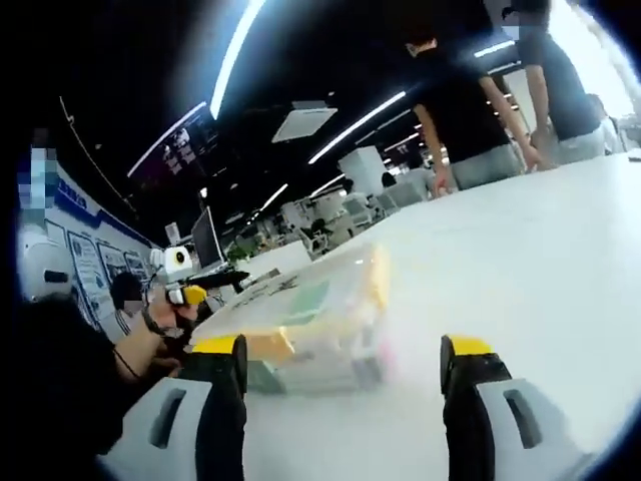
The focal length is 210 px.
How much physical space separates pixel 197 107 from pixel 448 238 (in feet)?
3.309

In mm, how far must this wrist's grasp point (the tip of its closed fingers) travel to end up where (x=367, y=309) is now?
20

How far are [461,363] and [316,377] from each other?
150 mm

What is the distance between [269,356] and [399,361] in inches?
4.59

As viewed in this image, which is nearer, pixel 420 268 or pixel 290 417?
pixel 290 417

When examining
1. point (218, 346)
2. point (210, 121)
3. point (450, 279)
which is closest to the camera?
point (218, 346)

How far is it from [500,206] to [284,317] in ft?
1.820

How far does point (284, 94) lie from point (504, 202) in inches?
121.88

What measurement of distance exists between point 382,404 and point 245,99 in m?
3.170

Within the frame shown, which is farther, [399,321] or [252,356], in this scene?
[399,321]

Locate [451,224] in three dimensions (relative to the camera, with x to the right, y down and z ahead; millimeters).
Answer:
(279, -48, 494)

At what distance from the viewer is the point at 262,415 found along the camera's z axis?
0.151m

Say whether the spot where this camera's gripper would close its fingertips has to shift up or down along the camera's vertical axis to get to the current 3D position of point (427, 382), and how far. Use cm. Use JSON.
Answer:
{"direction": "down", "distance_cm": 5.6}

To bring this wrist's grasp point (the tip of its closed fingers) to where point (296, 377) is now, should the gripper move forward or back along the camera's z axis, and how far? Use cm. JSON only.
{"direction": "forward", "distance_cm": 4.2}

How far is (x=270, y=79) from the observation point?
198.6 cm

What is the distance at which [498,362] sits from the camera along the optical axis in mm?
63

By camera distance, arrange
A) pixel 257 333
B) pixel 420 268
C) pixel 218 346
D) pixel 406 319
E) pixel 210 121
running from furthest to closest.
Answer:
pixel 210 121 → pixel 420 268 → pixel 406 319 → pixel 257 333 → pixel 218 346

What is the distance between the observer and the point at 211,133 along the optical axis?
67.1 cm

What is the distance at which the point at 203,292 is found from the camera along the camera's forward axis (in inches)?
9.75

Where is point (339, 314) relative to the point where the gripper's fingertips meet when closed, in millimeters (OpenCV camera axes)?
(-14, -8, 10)

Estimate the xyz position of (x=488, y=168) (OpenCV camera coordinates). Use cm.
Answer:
(72.8, -37.3, 83.0)

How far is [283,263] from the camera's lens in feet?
6.892

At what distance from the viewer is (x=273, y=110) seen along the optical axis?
268.1 centimetres

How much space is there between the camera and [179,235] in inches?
131.16

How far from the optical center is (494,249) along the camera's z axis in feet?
0.903

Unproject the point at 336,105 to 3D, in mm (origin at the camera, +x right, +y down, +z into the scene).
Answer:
(-112, -2440, 3188)
